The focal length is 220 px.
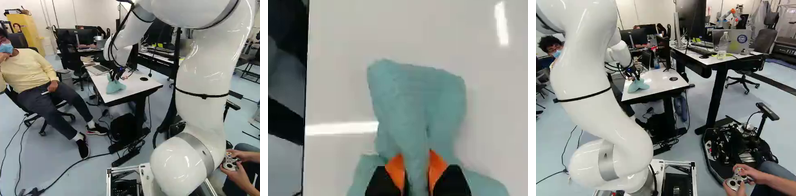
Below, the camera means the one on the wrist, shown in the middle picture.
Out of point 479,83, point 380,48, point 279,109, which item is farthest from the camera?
point 279,109

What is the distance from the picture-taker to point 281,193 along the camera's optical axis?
103.0 centimetres

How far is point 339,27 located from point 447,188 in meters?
0.277

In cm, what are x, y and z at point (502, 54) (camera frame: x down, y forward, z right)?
(-5.7, 28.8, 14.0)

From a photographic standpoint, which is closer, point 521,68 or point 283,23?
point 521,68

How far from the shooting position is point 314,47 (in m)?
0.318

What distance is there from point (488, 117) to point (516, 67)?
8.0cm

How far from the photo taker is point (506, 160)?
241 millimetres

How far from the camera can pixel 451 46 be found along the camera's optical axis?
0.980 feet

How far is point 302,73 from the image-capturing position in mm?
1225

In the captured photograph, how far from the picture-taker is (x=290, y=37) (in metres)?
0.721

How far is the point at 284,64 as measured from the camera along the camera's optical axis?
1255 mm

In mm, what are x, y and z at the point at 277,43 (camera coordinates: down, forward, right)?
(-169, 731, -376)

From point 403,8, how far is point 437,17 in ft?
0.165

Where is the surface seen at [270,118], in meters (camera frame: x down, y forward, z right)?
(0.075, 0.798, -0.451)

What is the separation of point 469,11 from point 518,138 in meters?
0.189

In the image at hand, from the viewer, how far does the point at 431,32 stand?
309 millimetres

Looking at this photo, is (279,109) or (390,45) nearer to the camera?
(390,45)

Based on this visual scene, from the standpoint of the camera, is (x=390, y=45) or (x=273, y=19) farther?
(x=273, y=19)

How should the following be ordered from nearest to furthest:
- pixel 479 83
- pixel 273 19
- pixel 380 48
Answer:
pixel 479 83 < pixel 380 48 < pixel 273 19

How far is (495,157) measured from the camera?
24.3 cm

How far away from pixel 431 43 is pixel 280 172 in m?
1.074

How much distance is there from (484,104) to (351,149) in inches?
6.87
